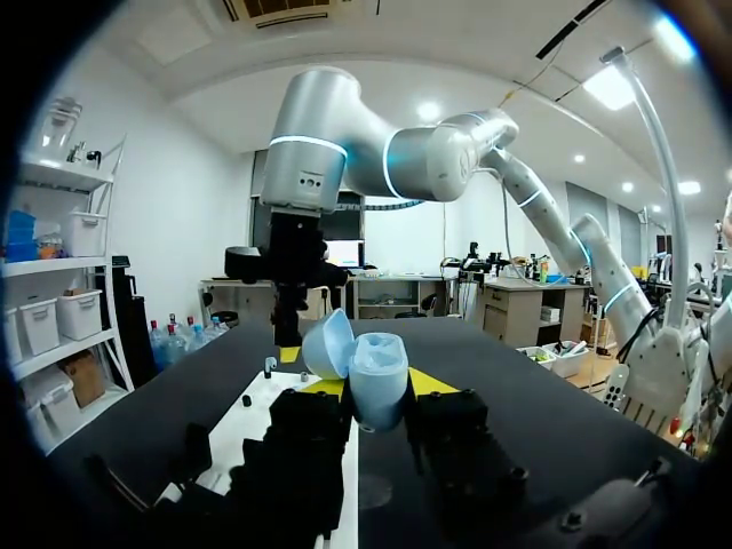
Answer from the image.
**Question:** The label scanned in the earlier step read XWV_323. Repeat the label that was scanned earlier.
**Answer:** XWV_323

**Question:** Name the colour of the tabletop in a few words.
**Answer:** Black or dark grey

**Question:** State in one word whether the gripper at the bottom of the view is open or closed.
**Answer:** Closed

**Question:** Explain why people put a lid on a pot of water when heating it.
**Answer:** A lid traps heat and steam, so the water boils sooner.

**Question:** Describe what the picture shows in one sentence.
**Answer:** A gripper holds a small light blue case with its lid open above a dark table, with a silver robot arm reaching over it in a bright lab.

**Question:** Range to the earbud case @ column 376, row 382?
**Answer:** Roughly 9 centimeters.

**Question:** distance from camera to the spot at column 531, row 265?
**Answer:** It's roughly 216 centimeters from the lens.

